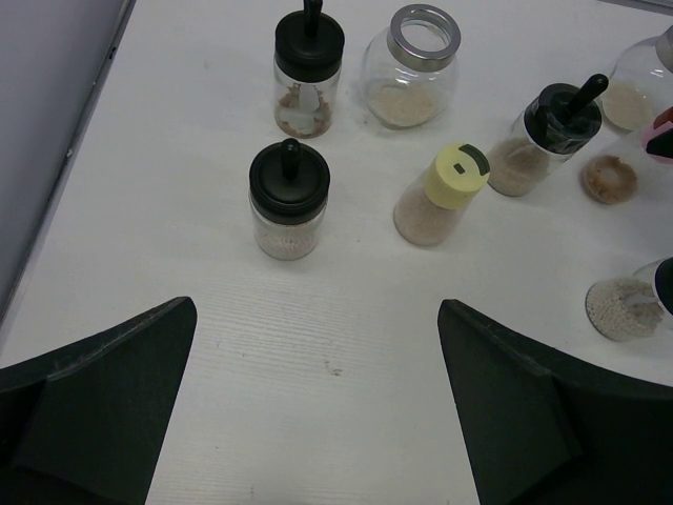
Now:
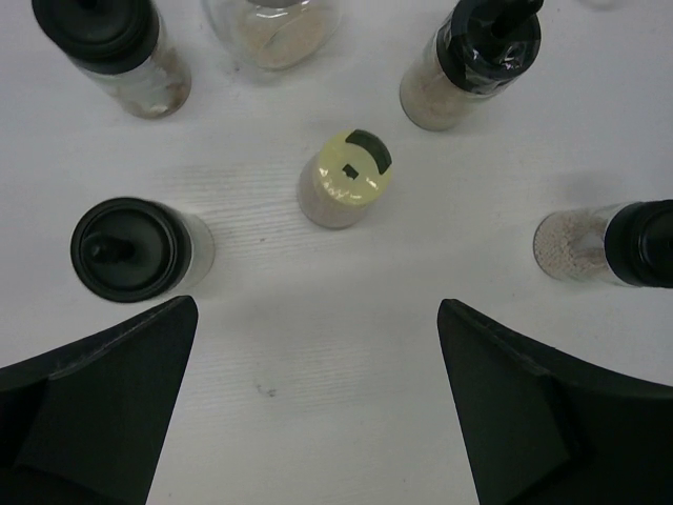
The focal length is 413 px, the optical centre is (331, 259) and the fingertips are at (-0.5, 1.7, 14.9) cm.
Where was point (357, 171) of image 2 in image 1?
[464, 169]
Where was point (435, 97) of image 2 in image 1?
[514, 163]
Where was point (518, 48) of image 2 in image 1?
[585, 122]
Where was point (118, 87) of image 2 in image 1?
[289, 98]
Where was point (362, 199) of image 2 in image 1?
[466, 188]
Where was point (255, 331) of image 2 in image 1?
[335, 312]
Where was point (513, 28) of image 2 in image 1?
[582, 107]
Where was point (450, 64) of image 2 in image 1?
[535, 126]
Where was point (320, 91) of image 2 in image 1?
[422, 149]
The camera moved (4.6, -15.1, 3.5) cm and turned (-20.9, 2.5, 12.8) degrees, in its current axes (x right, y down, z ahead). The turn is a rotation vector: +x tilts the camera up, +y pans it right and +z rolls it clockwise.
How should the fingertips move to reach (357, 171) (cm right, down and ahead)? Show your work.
Match in image 1: (464, 169)
Lens distortion: small
Corrected for the turn = (464, 169) rotated by (20.9, -2.5, -12.8) degrees = (421, -40)
Shift in y = -40 - 171 = -211 px
Pixels from centre = -40 - 259 = -299 px
Depth = (focal length * move down - pixels from centre * move ahead) / shift = (413 * (-15.1) - (-299) * 3.5) / (-211) = (-6236.3 - (-1046.5)) / (-211) = -5189.8 / (-211) = 24.6 cm
Right of the camera = (x - centre x) * depth / focal length = (357 - 331) * 24.6 / 413 = 1.5 cm
Down from the camera = (y - centre y) * depth / focal length = (171 - 259) * 24.6 / 413 = -5.2 cm
Offset = (right, down, depth) - fingertips = (1.5, -5.2, 24.6) - (-0.5, 1.7, 14.9) = (2.0, -6.9, 9.7) cm
Between the fingers? no
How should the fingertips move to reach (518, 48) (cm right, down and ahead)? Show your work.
Match in image 1: (585, 122)
Lens distortion: small
Corrected for the turn = (585, 122) rotated by (20.9, -2.5, -12.8) degrees = (558, -140)
Shift in y = -140 - 48 = -188 px
Pixels from centre = -140 - 259 = -399 px
Depth = (focal length * move down - pixels from centre * move ahead) / shift = (413 * (-15.1) - (-399) * 3.5) / (-188) = (-6236.3 - (-1396.5)) / (-188) = -4839.8 / (-188) = 25.7 cm
Right of the camera ≈ 11.8 cm
Down from the camera ≈ -13.3 cm
Offset = (right, down, depth) - fingertips = (11.8, -13.3, 25.7) - (-0.5, 1.7, 14.9) = (12.3, -15.0, 10.8) cm
Between the fingers? no
